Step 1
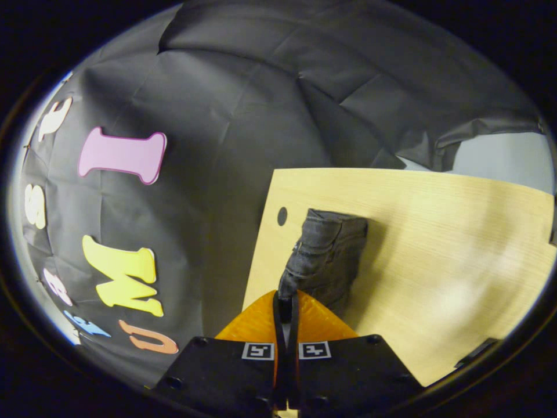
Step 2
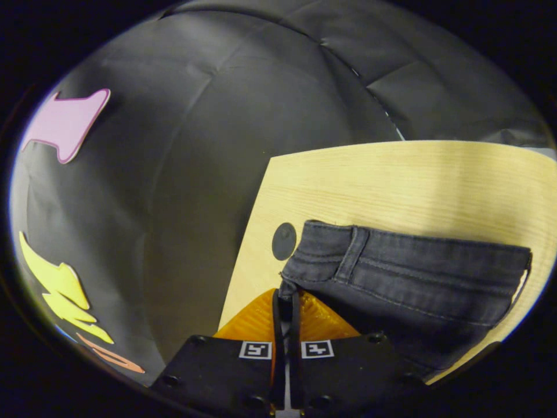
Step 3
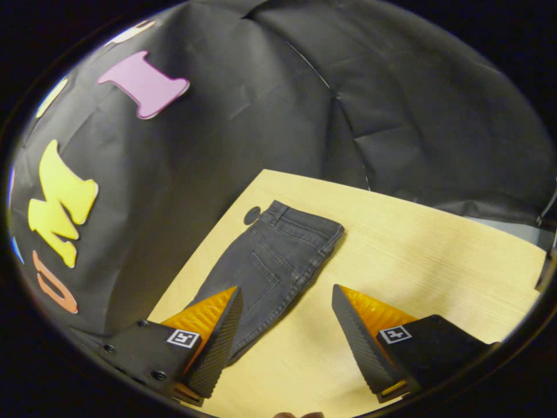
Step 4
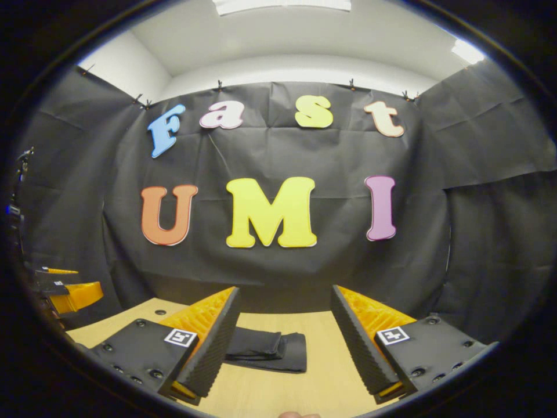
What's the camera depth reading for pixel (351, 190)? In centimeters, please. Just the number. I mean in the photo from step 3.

28.4

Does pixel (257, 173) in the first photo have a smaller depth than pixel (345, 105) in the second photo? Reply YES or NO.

NO

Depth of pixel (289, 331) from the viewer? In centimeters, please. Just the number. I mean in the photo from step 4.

52.6

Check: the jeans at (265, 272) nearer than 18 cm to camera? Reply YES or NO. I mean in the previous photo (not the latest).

NO

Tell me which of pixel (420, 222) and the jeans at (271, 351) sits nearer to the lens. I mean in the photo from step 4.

jeans at (271, 351)

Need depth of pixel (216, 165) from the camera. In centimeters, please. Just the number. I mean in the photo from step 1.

53.6

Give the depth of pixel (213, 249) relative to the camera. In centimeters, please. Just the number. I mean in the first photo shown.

56.5

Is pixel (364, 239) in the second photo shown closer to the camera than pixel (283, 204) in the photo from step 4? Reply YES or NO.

YES

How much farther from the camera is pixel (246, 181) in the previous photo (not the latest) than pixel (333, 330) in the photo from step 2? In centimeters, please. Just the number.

48.3

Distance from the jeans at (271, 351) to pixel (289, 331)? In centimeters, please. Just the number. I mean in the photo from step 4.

14.9

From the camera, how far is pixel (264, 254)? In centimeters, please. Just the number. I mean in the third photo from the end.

27.8

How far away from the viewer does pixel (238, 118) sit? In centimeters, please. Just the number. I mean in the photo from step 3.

47.4

